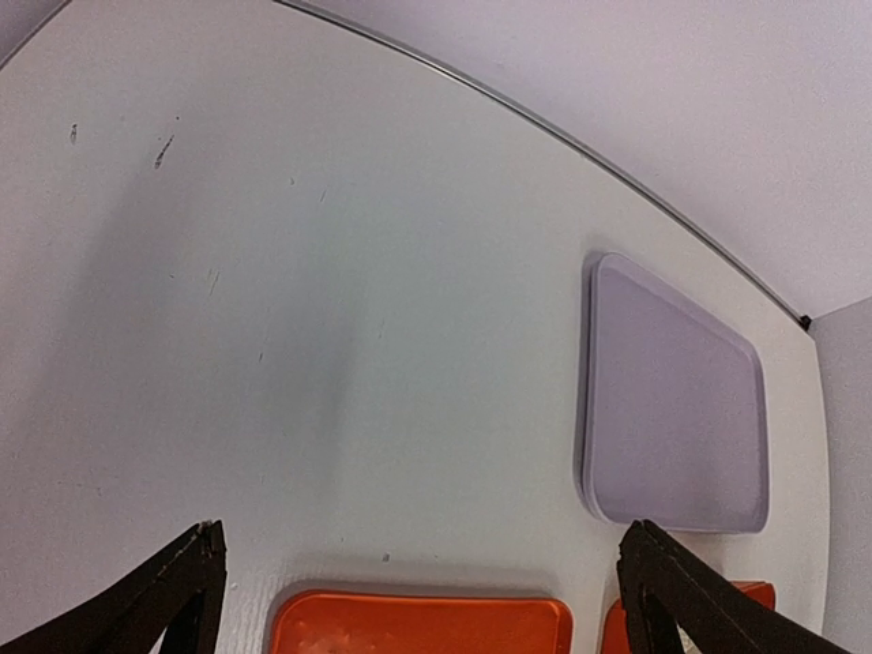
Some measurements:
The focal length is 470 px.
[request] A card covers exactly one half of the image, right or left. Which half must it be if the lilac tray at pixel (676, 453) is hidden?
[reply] Right
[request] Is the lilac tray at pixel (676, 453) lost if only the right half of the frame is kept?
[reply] No
